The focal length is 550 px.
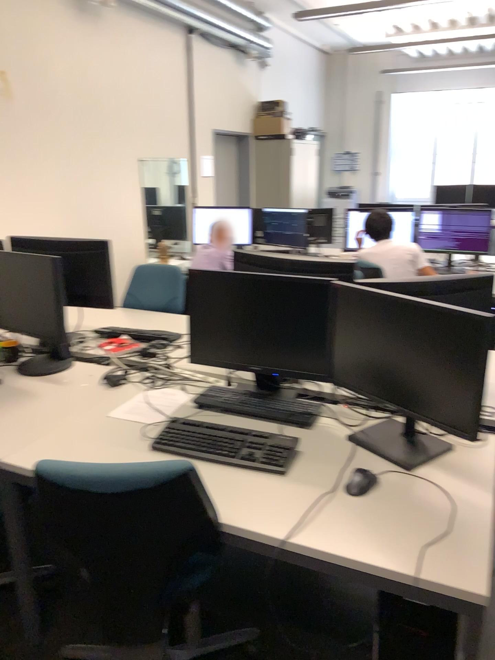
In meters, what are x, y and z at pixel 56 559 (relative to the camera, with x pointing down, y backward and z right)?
(0.96, -2.22, -0.77)

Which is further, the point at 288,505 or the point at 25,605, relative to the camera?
the point at 25,605

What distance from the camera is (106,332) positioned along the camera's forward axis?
296 cm

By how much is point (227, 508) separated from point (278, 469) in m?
0.23

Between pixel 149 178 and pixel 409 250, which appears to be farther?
pixel 149 178

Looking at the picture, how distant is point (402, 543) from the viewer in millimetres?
1303

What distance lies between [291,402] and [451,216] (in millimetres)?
3028

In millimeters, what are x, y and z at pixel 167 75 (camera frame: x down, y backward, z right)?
(-2234, -4949, -710)

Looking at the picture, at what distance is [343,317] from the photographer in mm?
1858

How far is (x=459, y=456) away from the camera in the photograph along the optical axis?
5.51 feet

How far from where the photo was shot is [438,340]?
1.56 m

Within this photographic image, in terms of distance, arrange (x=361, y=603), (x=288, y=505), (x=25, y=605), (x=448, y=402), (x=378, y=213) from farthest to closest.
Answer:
1. (x=378, y=213)
2. (x=361, y=603)
3. (x=25, y=605)
4. (x=448, y=402)
5. (x=288, y=505)

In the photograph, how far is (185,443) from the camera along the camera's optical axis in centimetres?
174

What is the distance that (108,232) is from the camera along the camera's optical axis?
4.48m

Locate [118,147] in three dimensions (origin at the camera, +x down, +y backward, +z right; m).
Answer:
(-1.42, -4.43, -1.03)

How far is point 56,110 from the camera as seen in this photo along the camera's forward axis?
3.80 meters

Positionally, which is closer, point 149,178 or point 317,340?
point 317,340

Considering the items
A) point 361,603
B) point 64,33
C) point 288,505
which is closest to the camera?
point 288,505

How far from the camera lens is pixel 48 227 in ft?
12.7

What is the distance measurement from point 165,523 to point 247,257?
1348 millimetres

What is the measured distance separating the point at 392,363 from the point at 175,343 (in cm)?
136

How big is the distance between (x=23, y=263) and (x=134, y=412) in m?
0.92

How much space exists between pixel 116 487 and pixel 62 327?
4.66ft
